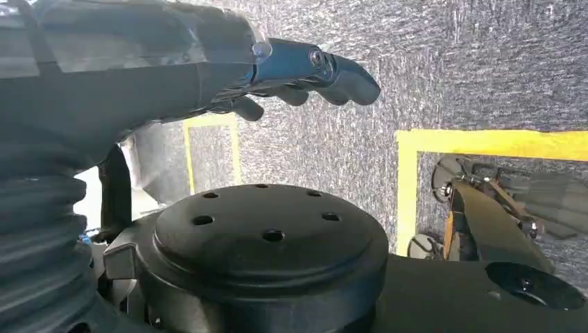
sensor-to-pixel (326, 146) distance - 29.6in
sensor-to-pixel (563, 44) distance - 15.7in
sensor-to-pixel (522, 151) distance - 17.5in
sensor-to-pixel (365, 177) distance - 26.5in
sensor-to-pixel (432, 93) distance - 21.2in
sensor-to-pixel (569, 32) distance - 15.5in
distance from camera to pixel (291, 178) - 34.5in
pixel (522, 151) to pixel (569, 32) straight line - 6.5in
